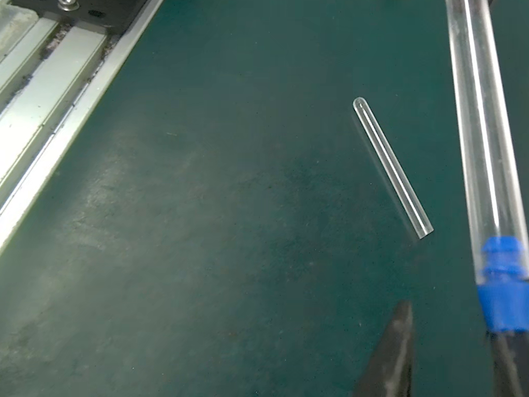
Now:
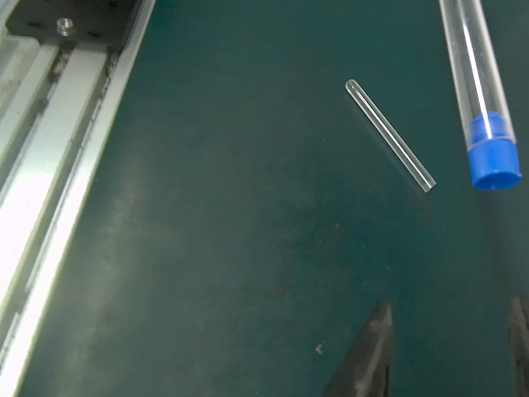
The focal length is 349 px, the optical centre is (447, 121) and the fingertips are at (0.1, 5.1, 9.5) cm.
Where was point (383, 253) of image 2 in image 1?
[357, 305]
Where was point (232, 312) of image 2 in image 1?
[168, 353]
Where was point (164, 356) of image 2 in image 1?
out of view
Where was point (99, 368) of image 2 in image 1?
out of view
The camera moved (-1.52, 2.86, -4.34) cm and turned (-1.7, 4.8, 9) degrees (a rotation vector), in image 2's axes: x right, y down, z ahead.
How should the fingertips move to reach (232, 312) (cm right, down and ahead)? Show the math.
Match in image 1: (168, 353)
Lens distortion: small
With the camera's turn undone = (168, 353) rotated by (1.7, -4.8, -9) degrees = (166, 398)
Parallax in y = 398 - 312 = 86 px
Pixels from centre = 398 - 121 = 277 px
Depth = (focal length · move down - pixels from centre · move ahead) / parallax = (349 · 2.86 - 277 · (-4.34)) / 86 = (998.14 - (-1202.18)) / 86 = 2200.32 / 86 = 25.6 cm
Right of the camera ≈ -15.9 cm
Down from the camera ≈ 13.1 cm
Offset = (right, down, depth) - fingertips = (-15.9, 13.1, 25.6) - (0.1, 5.1, 9.5) = (-16.0, 8.0, 16.1) cm
Between the fingers? no
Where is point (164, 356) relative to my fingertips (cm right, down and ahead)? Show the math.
Match in image 1: out of view, so can't triangulate
Depth by eye ≈ 22.9 cm
Right of the camera ≈ -18.7 cm
Down from the camera ≈ 14.4 cm
Offset = (right, down, depth) - fingertips = (-18.7, 14.4, 22.9) - (0.1, 5.1, 9.5) = (-18.8, 9.3, 13.4) cm
Between the fingers? no
